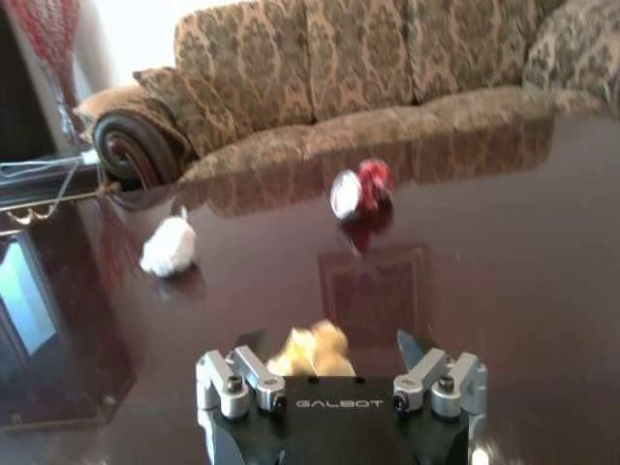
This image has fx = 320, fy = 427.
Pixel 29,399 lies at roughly 26.8 cm from the camera.
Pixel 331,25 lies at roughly 162.0 cm from the camera.
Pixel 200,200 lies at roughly 63.1 cm from the camera.
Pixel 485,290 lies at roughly 28.4 cm from the camera.
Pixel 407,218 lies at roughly 42.5 cm from the camera.
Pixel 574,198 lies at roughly 39.3 cm from the camera.
